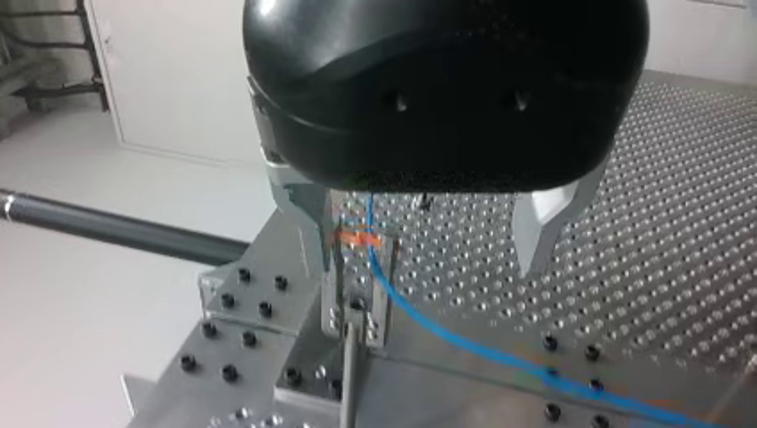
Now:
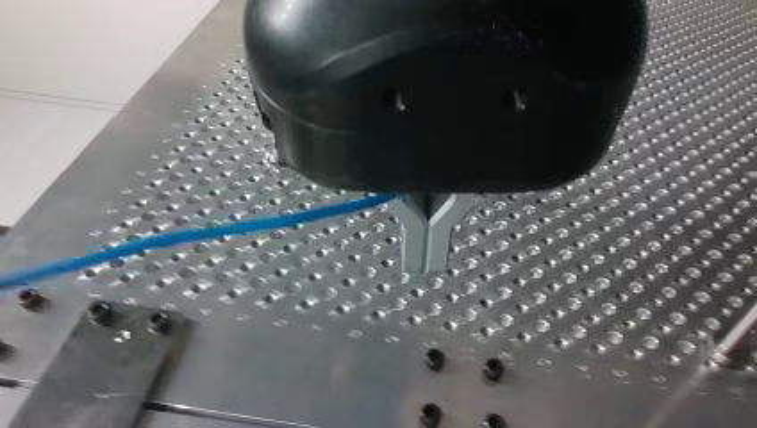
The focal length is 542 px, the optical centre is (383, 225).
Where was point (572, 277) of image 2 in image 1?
[644, 299]
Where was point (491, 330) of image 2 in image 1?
[588, 329]
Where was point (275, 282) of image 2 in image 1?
[433, 286]
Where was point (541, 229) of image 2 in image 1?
[620, 265]
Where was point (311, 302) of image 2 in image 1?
[459, 301]
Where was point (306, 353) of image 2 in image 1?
[462, 331]
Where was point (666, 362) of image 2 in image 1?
[716, 360]
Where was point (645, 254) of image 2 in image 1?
[698, 288]
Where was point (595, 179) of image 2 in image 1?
[659, 233]
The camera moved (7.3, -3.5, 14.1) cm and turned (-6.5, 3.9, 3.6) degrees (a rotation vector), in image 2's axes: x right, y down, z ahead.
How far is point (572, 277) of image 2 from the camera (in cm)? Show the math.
In image 1: (644, 299)
Lens distortion: small
With the camera's turn undone = (644, 299) rotated by (6.5, -3.9, -3.6) degrees = (600, 221)
Parallax in y = 221 - 277 = -56 px
Pixels from centre = 221 - 225 = -4 px
Depth = (focal length * move down - pixels from centre * move ahead) / parallax = (542 * (-3.5) - (-4) * 14.1) / (-56) = (-1897 - (-56.4)) / (-56) = -1840.6 / (-56) = 32.9 cm
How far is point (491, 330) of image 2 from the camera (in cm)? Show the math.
In image 1: (588, 329)
Lens distortion: small
With the camera's turn undone = (588, 329) rotated by (6.5, -3.9, -3.6) degrees = (548, 253)
Parallax in y = 253 - 330 = -77 px
Pixels from centre = 253 - 225 = 28 px
Depth = (focal length * move down - pixels from centre * move ahead) / parallax = (542 * (-3.5) - 28 * 14.1) / (-77) = (-1897 - 394.8) / (-77) = -2291.8 / (-77) = 29.8 cm
